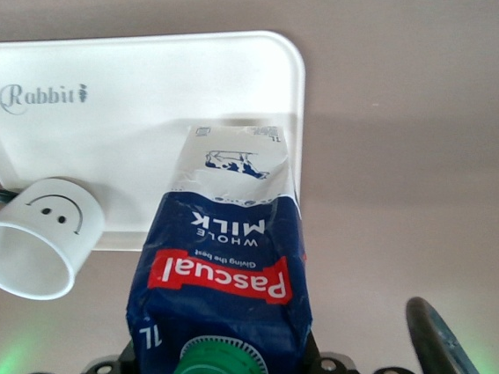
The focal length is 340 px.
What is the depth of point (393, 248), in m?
0.383
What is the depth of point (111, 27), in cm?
27.5
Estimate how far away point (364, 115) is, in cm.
30.1
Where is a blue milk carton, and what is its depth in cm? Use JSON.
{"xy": [219, 316], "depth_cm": 11.5}
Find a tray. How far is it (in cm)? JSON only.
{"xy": [96, 113], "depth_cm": 31.5}
